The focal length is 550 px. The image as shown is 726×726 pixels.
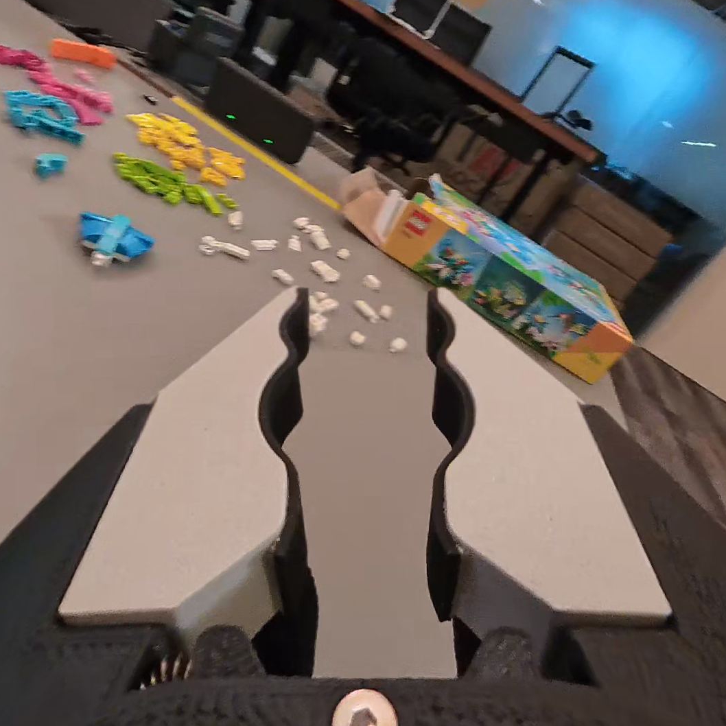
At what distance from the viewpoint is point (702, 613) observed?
0.064m

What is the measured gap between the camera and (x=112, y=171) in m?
0.393

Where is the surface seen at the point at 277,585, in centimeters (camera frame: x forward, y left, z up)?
(7.4, 1.1, -2.9)

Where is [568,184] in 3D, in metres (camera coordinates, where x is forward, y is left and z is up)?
(3.819, -1.438, 1.266)

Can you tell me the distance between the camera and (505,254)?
548 millimetres

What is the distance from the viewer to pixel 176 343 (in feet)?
0.933

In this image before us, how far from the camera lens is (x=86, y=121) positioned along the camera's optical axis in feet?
1.407

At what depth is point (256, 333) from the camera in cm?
11.4

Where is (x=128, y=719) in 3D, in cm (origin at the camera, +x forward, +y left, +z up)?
(5.2, 2.2, -3.2)

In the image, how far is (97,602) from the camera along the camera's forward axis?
0.217ft

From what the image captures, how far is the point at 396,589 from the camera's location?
23.5 cm

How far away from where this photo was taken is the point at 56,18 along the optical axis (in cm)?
62.5
